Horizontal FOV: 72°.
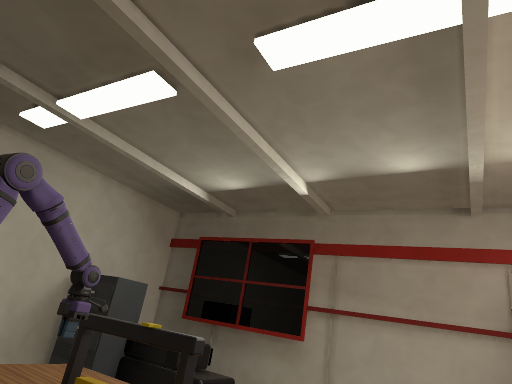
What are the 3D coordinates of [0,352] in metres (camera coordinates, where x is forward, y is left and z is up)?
(4.437, 3.216, -2.020)

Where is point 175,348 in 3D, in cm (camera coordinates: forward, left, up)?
(123.4, 28.2, -54.8)

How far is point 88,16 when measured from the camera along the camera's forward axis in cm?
255.7

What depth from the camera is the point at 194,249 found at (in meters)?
6.74

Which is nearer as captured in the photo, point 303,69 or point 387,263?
point 303,69

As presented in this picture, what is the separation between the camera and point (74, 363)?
4.797 ft

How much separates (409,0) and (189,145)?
288.8 cm

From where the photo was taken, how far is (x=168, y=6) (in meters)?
2.35

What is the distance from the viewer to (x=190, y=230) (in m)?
6.97

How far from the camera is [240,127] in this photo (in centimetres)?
342.3

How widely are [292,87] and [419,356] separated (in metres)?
3.61

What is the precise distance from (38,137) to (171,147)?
1953 mm

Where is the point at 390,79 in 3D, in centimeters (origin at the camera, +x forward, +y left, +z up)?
(265.5, -101.3, 84.7)

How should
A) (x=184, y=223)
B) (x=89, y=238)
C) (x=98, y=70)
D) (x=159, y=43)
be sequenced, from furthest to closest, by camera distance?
1. (x=184, y=223)
2. (x=89, y=238)
3. (x=98, y=70)
4. (x=159, y=43)

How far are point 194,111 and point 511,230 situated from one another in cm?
404.3

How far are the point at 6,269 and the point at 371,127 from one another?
4.74 m

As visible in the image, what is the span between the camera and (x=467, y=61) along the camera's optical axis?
7.250ft

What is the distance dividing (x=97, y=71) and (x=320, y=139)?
7.245ft

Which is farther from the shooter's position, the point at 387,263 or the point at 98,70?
the point at 387,263

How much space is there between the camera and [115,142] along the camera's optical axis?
431.1cm

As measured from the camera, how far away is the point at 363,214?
17.518 feet

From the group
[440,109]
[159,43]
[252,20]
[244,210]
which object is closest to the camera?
[252,20]
